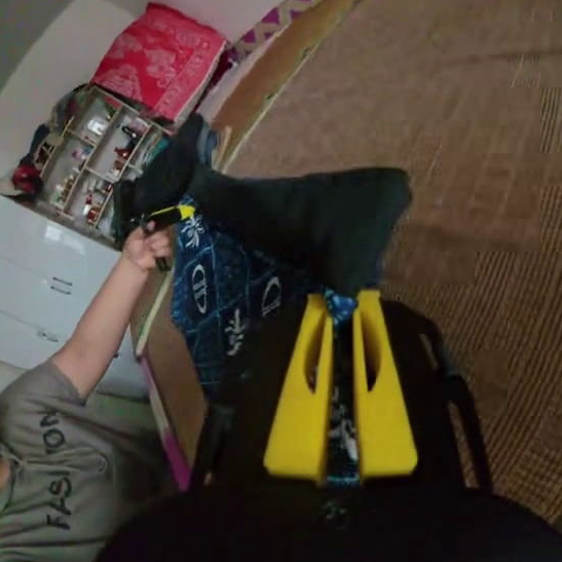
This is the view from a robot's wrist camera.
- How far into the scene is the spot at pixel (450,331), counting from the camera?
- approx. 20.8 cm
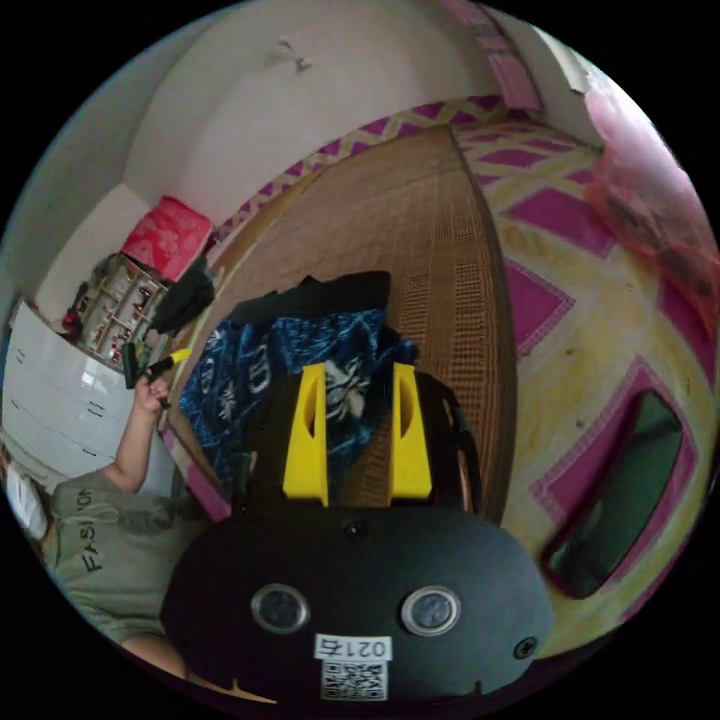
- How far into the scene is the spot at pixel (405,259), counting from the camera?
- approx. 35.8 cm
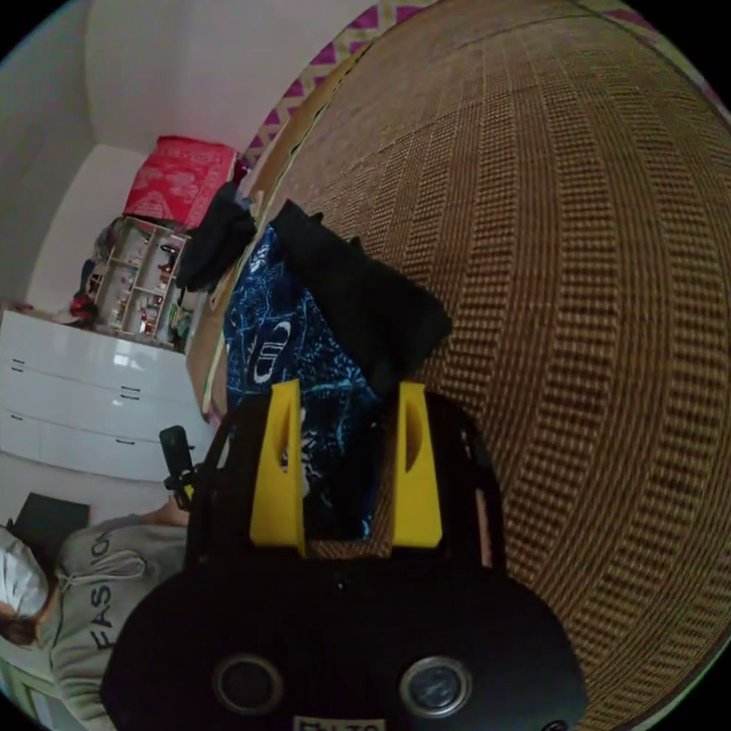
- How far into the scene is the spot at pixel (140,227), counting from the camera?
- approx. 205.8 cm
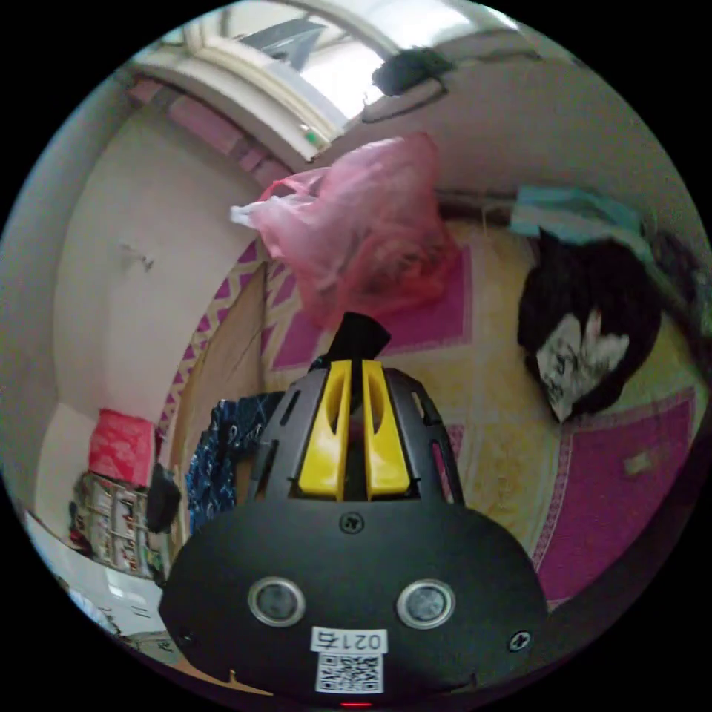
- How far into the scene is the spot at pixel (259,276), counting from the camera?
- approx. 137.4 cm
